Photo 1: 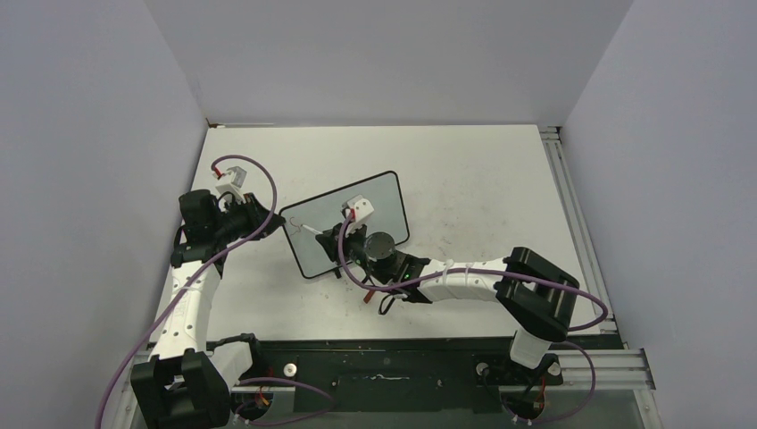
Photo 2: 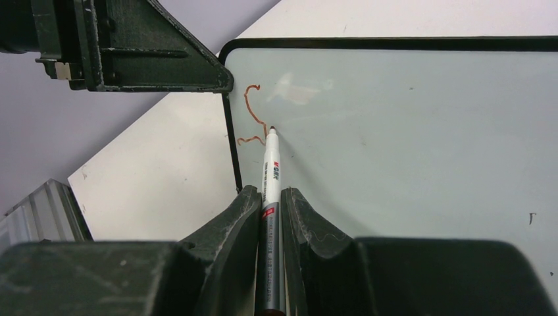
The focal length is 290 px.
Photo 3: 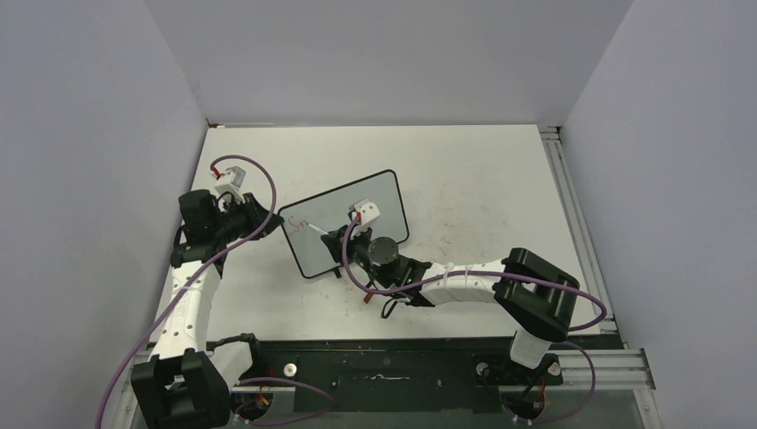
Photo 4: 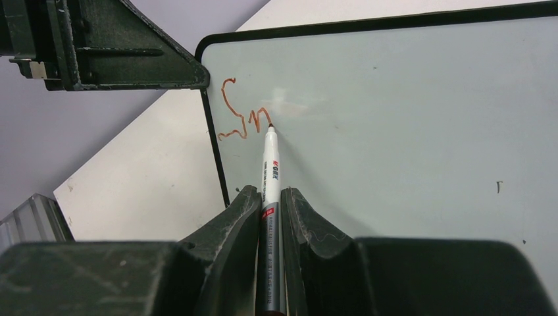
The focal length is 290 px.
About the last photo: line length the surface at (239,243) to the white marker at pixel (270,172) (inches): 3.0
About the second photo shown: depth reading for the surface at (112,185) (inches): 17.6
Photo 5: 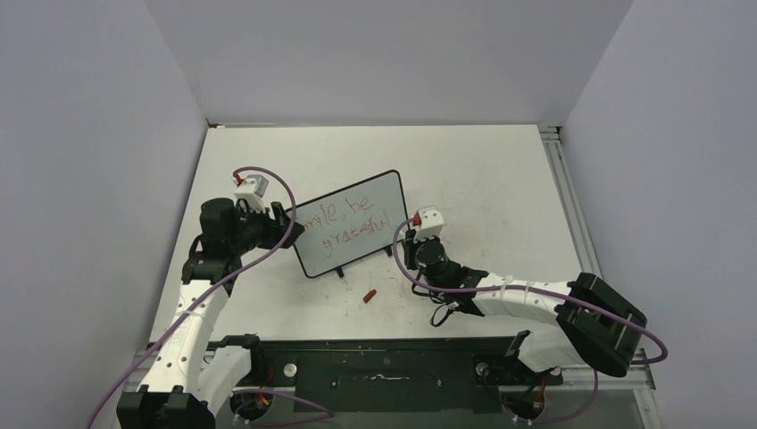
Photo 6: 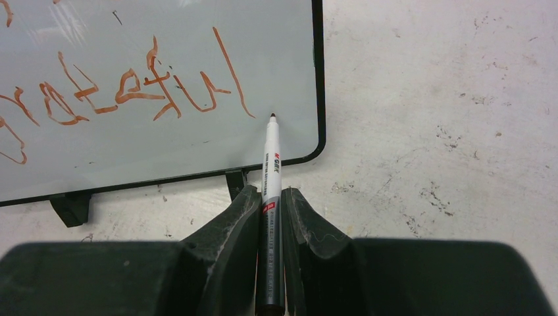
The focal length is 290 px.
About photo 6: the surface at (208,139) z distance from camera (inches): 8.2
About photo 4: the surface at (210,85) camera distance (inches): 8.2
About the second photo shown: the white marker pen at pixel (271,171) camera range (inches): 6.1
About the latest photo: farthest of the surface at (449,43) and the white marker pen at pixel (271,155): surface at (449,43)
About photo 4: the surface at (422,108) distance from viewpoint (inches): 5.9
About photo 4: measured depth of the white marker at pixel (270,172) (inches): 6.0
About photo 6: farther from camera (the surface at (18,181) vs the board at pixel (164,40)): surface at (18,181)
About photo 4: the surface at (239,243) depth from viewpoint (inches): 3.0
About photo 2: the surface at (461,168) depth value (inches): 5.9
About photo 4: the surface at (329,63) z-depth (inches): 6.3
